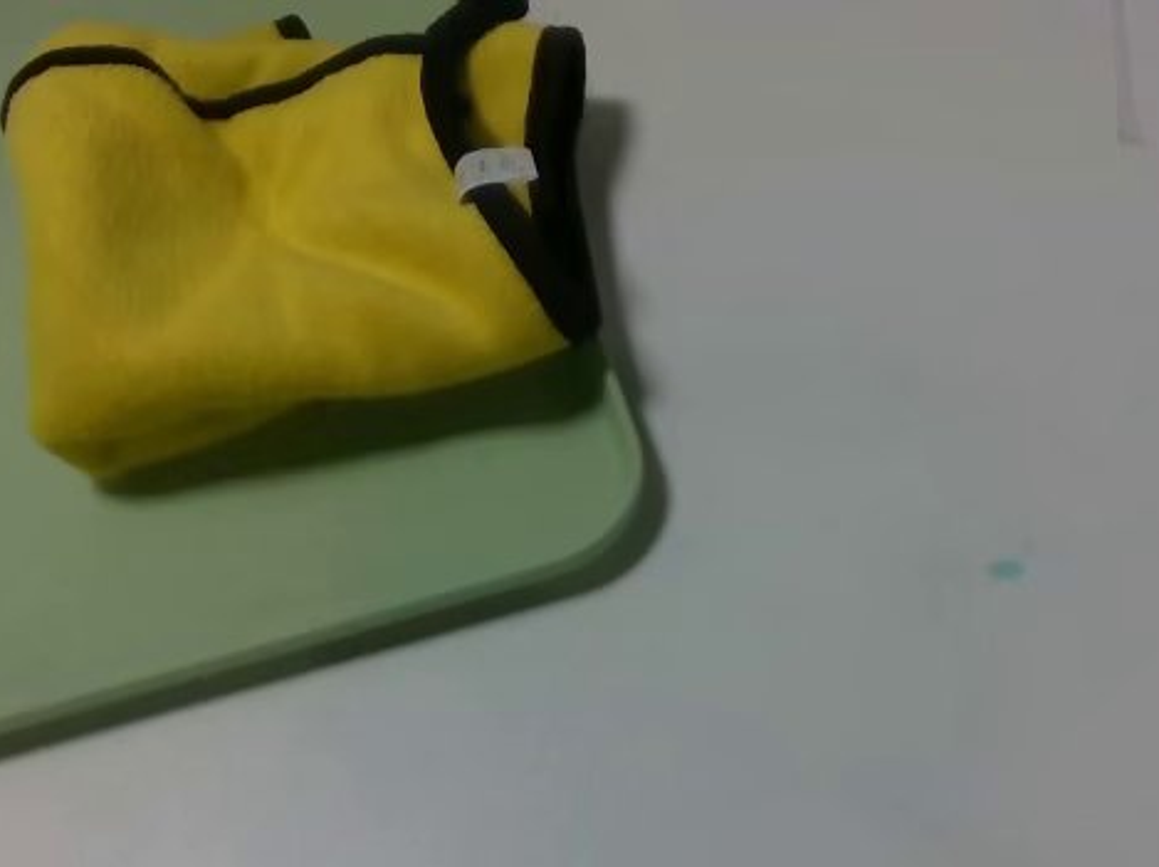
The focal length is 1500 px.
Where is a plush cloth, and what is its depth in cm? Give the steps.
Pixel: (255, 245)
Edges: (28, 253), (578, 221)
Size in the image = sqrt((578 - 28)^2 + (253 - 221)^2) = 551 px
Real size: about 14.8 cm
Distance from the camera = focal length * real size / size in the image = 1500 * 14.8 / 551 = 40.3 cm
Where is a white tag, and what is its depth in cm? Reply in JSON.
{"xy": [488, 166], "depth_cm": 40.9}
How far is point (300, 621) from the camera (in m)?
0.41
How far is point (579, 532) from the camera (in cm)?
42.0
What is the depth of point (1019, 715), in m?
0.38
